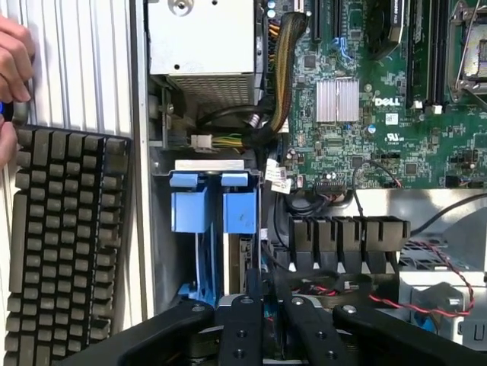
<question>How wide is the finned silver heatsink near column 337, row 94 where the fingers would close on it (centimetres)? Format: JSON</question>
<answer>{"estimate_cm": 4.4}</answer>
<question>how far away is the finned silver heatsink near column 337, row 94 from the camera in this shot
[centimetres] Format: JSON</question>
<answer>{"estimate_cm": 31.2}</answer>
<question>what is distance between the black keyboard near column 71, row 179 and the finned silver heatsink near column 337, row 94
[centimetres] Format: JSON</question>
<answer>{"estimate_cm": 29.9}</answer>
